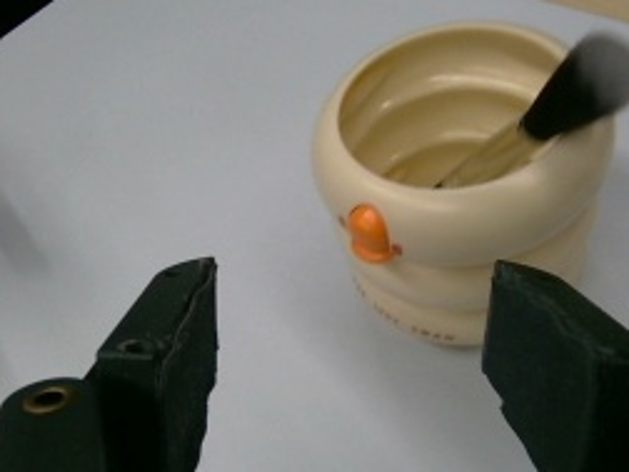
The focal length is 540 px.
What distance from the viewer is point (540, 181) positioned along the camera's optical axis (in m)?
0.167

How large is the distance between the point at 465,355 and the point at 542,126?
10.6 cm

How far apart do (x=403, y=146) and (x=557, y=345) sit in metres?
0.176

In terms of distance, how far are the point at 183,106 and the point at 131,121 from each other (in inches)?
1.67

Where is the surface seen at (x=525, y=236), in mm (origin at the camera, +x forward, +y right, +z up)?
(171, 66, 0)

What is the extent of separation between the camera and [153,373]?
0.068 meters

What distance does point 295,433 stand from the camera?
0.235 m

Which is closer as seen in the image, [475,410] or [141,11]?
[475,410]

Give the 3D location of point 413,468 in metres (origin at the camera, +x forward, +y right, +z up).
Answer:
(0.214, 0.039, -0.093)

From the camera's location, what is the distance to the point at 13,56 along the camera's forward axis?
1.657 ft

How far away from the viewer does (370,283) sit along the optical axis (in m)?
0.228

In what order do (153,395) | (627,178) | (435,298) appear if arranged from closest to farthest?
(153,395)
(435,298)
(627,178)

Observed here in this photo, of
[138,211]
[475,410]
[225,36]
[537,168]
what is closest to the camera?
[537,168]

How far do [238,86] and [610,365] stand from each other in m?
0.353

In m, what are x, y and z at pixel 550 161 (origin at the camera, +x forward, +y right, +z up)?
(0.168, 0.072, 0.023)

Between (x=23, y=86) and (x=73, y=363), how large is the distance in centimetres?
29.7

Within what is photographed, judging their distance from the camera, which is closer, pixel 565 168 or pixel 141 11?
pixel 565 168

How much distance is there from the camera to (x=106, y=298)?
1.013ft

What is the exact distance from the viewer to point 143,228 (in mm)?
332

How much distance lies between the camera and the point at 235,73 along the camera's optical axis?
1.296 feet

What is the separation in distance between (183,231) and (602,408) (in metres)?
0.278

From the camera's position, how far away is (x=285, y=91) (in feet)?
1.207
